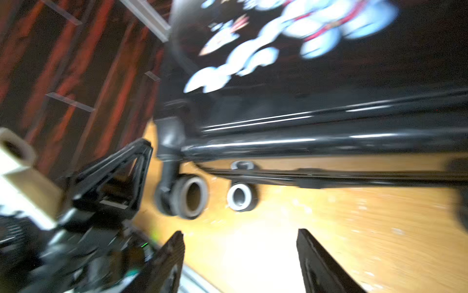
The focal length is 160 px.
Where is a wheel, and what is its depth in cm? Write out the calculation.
Position in the image: (242, 197)
Endpoints: (227, 197), (257, 197)
Size in the image = 257 - 227 = 30 px
True size ≈ 6.4 cm
Distance = focal length * true size / size in the image = 160 * 6.4 / 30 = 34.1 cm
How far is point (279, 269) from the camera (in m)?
0.30
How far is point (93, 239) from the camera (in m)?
0.17
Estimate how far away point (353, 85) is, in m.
0.10
